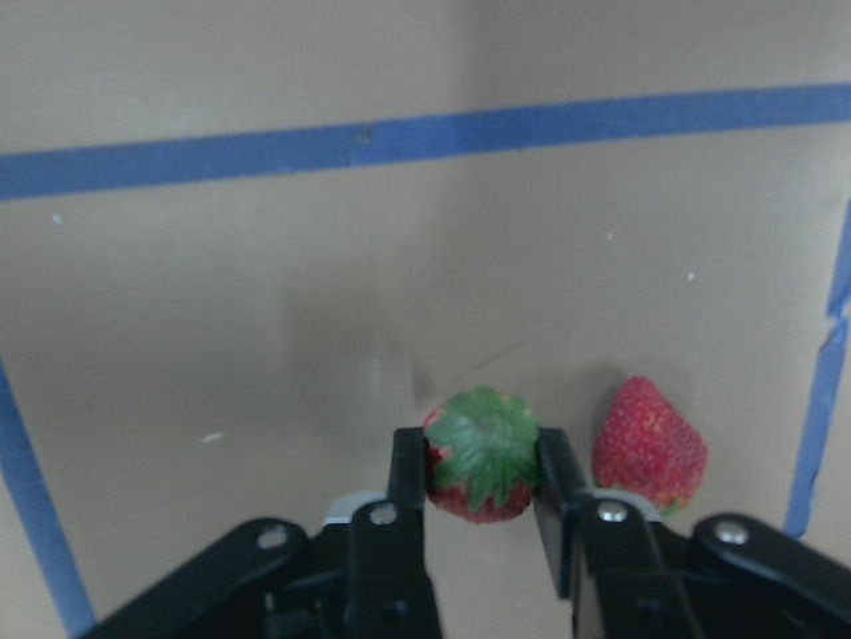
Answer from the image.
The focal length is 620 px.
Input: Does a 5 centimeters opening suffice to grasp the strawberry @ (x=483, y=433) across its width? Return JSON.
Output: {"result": true}
